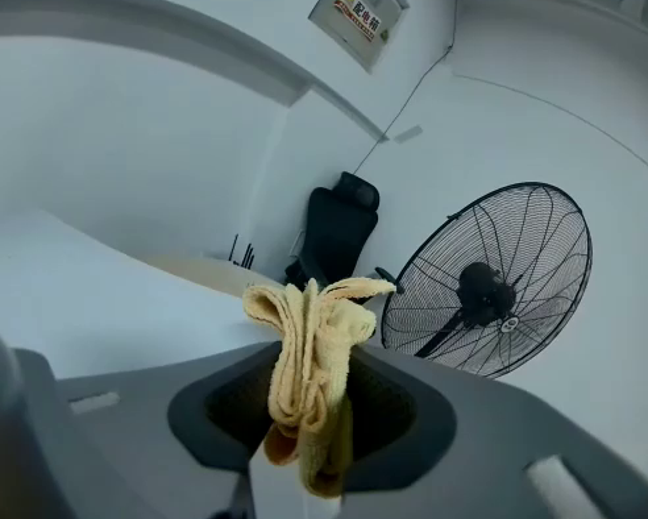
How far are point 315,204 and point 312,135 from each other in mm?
370

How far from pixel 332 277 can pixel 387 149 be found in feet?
3.00

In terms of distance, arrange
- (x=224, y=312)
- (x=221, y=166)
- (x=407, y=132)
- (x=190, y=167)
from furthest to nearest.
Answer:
(x=407, y=132)
(x=221, y=166)
(x=190, y=167)
(x=224, y=312)

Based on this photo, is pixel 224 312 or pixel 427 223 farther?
pixel 427 223

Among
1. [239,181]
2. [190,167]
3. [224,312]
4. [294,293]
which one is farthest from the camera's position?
[239,181]

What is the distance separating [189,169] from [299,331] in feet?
3.20

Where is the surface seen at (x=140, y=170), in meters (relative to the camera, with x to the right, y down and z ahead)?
(-0.769, -0.360, 0.595)

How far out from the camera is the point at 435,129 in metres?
0.97

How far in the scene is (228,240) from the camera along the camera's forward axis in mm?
1095

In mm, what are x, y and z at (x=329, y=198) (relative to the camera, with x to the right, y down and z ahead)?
(35, -348, 1090)

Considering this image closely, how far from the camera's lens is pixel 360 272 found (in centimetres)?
138.7

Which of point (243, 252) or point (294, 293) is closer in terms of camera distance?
point (294, 293)

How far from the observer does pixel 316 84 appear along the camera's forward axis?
2.318ft

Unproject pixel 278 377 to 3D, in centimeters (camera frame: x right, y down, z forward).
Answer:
(-2.2, 5.8, 8.9)

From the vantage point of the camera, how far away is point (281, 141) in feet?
2.85

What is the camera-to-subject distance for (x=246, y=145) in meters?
0.83

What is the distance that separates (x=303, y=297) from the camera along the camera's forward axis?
0.11 m

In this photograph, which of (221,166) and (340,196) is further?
(340,196)

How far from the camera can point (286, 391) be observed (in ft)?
0.28

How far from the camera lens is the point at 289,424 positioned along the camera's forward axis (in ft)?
0.28

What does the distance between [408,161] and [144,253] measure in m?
1.61

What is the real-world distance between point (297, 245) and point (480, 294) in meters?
1.05

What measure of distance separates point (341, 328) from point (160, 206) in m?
1.04
